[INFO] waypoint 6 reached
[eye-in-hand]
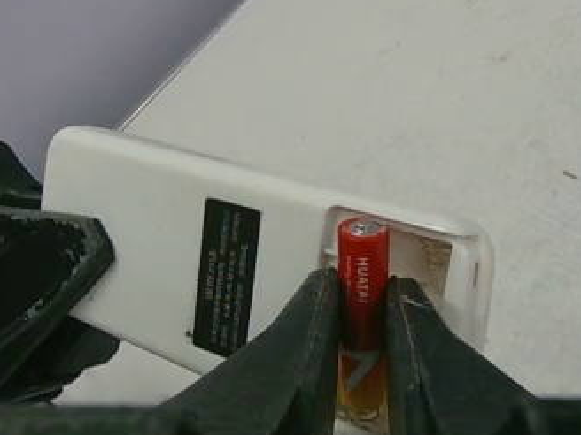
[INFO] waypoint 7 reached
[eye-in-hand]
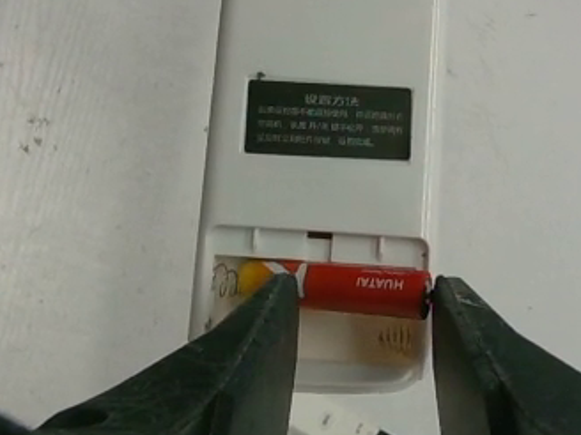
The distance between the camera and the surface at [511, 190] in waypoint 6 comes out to 18 inches.
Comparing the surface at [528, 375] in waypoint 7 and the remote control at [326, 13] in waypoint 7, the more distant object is the remote control at [326, 13] in waypoint 7.
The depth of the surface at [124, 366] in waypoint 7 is 16 inches.
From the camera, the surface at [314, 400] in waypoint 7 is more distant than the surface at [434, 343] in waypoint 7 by 13 inches.
